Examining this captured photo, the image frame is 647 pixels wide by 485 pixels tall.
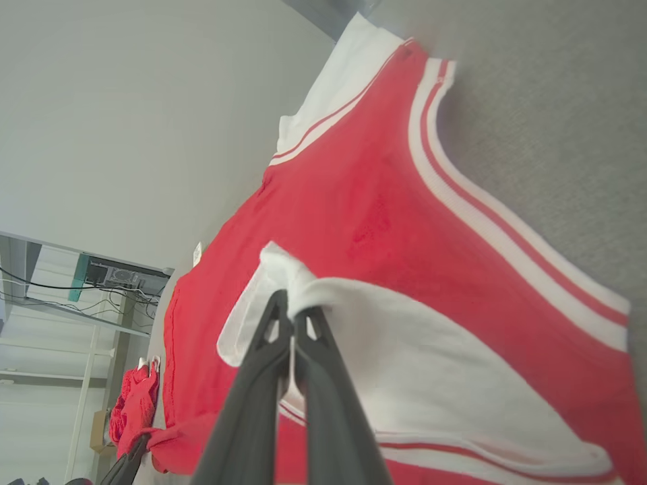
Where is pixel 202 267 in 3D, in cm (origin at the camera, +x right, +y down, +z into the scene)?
(-15.8, 3.2, 42.4)

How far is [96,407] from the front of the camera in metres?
1.959

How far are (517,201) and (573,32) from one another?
0.272ft

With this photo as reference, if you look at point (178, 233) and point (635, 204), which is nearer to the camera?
point (635, 204)

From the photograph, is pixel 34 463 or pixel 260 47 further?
pixel 34 463

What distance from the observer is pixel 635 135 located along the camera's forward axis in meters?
0.129

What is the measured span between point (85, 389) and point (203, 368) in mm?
2251

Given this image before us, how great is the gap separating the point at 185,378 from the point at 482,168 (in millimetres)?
365

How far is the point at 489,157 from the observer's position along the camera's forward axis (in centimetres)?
17.0

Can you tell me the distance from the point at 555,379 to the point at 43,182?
97.6 cm

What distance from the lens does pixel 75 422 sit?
1865 millimetres

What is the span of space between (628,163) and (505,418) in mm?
102

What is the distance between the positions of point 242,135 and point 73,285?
111.3 centimetres

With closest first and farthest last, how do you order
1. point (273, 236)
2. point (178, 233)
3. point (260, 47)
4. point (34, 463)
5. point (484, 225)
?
point (484, 225), point (273, 236), point (260, 47), point (178, 233), point (34, 463)

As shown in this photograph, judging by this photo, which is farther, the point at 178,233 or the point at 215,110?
the point at 178,233

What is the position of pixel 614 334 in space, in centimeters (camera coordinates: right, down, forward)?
(9.7, 3.1, 11.9)

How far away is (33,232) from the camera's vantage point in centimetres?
85.5

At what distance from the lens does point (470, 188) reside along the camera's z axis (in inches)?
6.71

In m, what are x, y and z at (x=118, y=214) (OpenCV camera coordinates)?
(-0.557, -0.076, 0.851)

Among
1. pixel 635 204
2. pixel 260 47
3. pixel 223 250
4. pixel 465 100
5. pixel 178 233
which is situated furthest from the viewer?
pixel 178 233

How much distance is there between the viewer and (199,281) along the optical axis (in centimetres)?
41.5

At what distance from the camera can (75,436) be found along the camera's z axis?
6.053ft

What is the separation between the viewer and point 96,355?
204.0 centimetres
